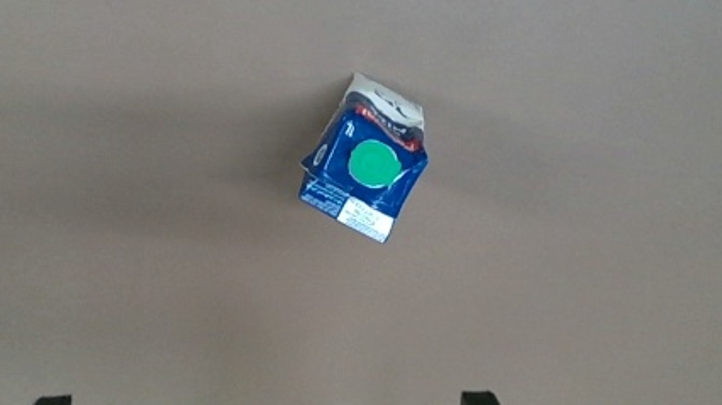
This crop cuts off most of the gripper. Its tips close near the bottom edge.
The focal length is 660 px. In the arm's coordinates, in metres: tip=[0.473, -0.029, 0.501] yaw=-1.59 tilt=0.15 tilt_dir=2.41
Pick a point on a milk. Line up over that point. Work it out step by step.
Milk: pixel (363, 178)
Spot straight below the gripper: (333, 150)
Offset right in the image: about 0.022 m
Offset up in the image: about -0.018 m
Image right, in the arm's axes = (cos(yaw), sin(yaw)) = (cos(-1.59), sin(-1.59)) = (-0.019, -1.000)
Image up, in the arm's axes = (-sin(yaw), cos(yaw)) = (1.000, -0.019)
Move = offset right * image right + offset up * image up = 0.022 * (-0.019, -1.000) + (-0.018) * (1.000, -0.019) = (-0.018, -0.022) m
Goal = tip + move = (0.473, -0.029) + (-0.018, -0.022) = (0.455, -0.051) m
Length of the move = sqrt((-0.018)^2 + (-0.022)^2) = 0.028 m
Lined up already (within 0.02 m)? 0.028 >= 0.02, so no
